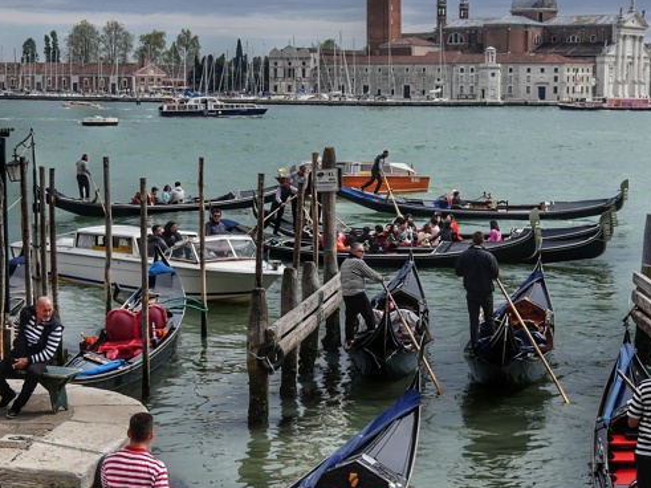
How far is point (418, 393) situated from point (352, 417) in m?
2.46

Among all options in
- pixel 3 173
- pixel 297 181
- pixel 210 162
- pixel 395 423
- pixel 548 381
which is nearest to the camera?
pixel 395 423

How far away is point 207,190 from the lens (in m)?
44.7

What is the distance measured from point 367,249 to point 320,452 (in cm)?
1066

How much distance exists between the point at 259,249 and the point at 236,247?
545cm

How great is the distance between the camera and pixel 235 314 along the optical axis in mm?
17453

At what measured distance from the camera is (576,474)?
33.3ft

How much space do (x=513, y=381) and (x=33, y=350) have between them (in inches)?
231

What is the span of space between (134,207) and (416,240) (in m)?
9.63

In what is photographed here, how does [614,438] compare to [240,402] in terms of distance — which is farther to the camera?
[240,402]

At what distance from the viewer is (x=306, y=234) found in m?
22.2

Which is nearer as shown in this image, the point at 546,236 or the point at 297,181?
the point at 297,181

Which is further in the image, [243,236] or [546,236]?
[546,236]

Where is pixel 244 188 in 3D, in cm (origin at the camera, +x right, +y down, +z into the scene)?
(-302, -206, 4441)

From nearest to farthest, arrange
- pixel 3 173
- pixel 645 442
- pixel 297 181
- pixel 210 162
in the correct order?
pixel 645 442 → pixel 3 173 → pixel 297 181 → pixel 210 162

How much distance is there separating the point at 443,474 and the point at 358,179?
23.7 metres

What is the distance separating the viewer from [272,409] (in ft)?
39.9

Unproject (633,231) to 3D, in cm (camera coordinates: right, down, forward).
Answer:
(773, -32, 2930)

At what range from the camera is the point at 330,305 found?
552 inches

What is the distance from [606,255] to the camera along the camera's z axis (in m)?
24.5

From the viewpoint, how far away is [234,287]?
1796 centimetres

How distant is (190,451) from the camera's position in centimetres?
1067

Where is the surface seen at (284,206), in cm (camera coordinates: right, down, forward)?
(-84, -78, 2438)
